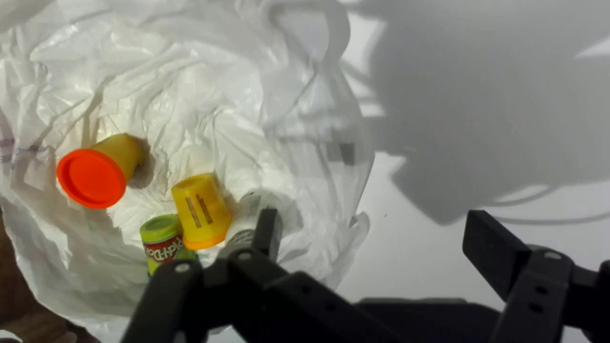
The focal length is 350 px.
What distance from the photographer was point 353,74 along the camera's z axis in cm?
28.1

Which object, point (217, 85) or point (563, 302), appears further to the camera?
point (217, 85)

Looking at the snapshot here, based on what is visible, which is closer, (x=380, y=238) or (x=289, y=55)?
(x=289, y=55)

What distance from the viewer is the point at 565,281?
0.10m

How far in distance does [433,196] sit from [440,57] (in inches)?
5.09

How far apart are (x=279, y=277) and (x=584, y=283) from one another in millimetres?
96

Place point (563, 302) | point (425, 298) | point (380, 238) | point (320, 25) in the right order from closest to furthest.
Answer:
point (563, 302) < point (320, 25) < point (380, 238) < point (425, 298)

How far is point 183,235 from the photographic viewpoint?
319 mm

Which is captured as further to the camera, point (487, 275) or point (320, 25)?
point (320, 25)

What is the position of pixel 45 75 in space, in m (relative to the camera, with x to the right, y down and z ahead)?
(-0.195, -0.074, 0.263)

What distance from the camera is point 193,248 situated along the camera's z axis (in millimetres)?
313

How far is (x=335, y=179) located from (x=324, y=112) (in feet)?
0.20

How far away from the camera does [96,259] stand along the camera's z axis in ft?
1.09

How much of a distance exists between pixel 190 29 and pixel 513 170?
0.959ft

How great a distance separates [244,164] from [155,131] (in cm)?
8.1

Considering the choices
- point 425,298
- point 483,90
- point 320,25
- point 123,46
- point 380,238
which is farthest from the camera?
point 425,298

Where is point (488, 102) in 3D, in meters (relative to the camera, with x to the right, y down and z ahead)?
(0.151, -0.058, 0.288)

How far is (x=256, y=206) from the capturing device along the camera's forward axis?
0.33m

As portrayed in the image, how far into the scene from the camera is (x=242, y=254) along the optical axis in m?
0.12

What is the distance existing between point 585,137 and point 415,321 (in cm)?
30.4

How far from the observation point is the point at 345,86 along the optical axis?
0.28 meters

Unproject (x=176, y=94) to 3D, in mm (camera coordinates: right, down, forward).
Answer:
(-107, -66, 288)

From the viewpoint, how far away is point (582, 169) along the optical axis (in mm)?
312
